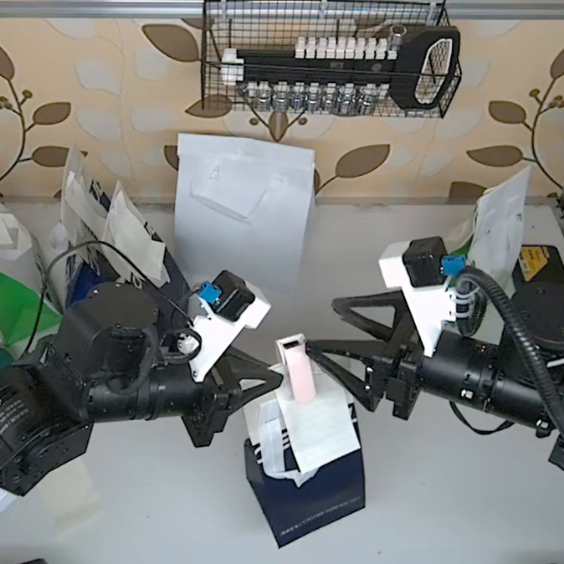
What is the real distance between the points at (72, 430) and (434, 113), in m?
0.704
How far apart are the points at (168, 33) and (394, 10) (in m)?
0.352
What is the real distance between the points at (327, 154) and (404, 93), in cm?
30.3
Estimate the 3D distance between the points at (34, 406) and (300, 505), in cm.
38.8
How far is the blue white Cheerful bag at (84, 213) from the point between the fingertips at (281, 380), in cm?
45.4
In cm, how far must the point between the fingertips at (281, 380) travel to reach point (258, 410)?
4.0
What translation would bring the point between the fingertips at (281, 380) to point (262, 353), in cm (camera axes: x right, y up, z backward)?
-2.0, 2.9, 2.0
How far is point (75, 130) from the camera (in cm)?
113.9
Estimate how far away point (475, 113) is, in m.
1.093
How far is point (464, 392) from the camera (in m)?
0.500
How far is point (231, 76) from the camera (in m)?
0.848
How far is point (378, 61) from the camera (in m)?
0.849
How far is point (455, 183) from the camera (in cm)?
122.7
